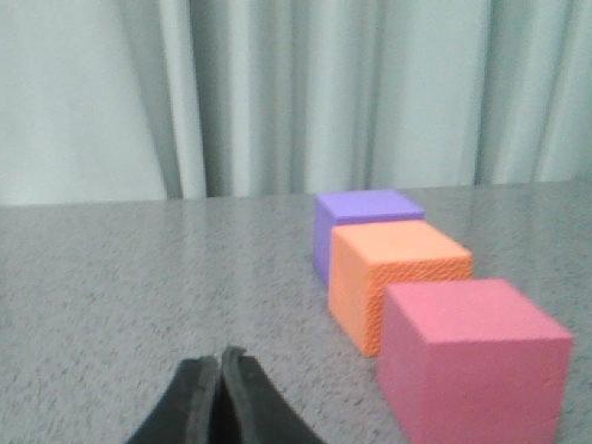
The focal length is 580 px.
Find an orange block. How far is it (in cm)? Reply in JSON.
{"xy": [374, 256], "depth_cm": 32.5}
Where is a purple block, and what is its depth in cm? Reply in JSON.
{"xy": [350, 208], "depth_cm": 41.4}
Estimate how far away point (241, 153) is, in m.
0.651
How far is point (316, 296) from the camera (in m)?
0.415
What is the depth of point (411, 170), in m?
0.678
